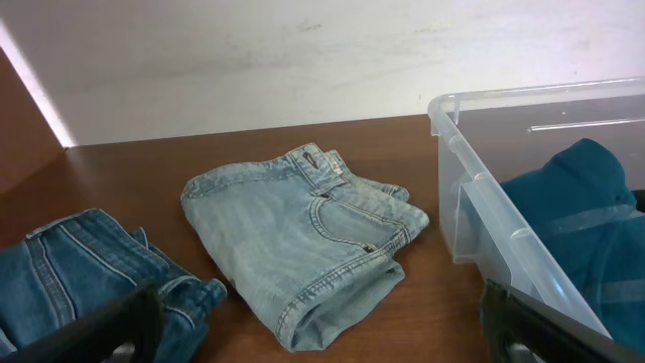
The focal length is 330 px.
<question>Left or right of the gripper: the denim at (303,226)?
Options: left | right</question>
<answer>left</answer>
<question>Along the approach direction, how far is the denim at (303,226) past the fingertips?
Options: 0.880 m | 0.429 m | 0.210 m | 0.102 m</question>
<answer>0.210 m</answer>
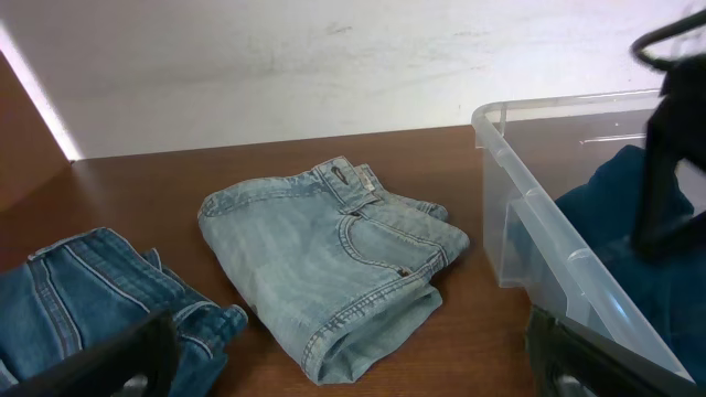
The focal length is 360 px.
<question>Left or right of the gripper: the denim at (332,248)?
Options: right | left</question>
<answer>left</answer>
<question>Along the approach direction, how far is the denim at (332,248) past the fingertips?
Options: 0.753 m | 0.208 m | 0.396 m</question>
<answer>0.208 m</answer>
